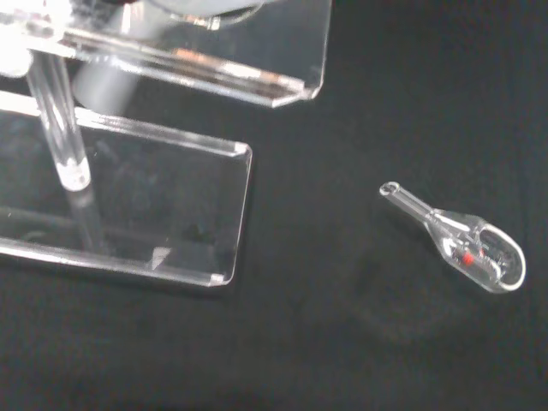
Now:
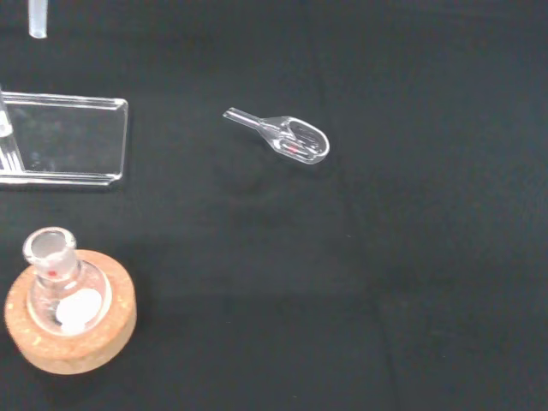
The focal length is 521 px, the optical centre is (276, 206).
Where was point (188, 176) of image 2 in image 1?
[322, 290]
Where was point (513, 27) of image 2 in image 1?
out of view
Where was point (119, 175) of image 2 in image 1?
[229, 279]
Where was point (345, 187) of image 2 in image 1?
[535, 337]
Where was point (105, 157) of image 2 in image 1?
[213, 241]
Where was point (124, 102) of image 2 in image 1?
[247, 149]
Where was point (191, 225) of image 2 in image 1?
[319, 379]
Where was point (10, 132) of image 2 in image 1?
[88, 183]
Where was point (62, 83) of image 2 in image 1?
[166, 104]
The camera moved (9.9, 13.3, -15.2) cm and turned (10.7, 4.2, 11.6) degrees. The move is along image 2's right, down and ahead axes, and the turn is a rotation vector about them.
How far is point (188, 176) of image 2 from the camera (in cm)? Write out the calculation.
Match in image 1: (322, 290)
Lens distortion: small
Without the rotation = (322, 290) rotated by (-10.7, -4.2, -11.6) degrees = (312, 385)
Disparity in y = 385 - 176 = 209 px
Pixels from centre = 385 - 206 = 179 px
Depth = (focal length * move down - pixels from centre * move ahead) / disparity = (521 * 13.3 - 179 * (-15.2)) / 209 = (6929.3 - (-2720.8)) / 209 = 9650.1 / 209 = 46.2 cm
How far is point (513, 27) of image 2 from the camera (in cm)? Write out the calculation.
Match in image 1: out of view, so can't triangulate
Depth by eye ≈ 71.6 cm
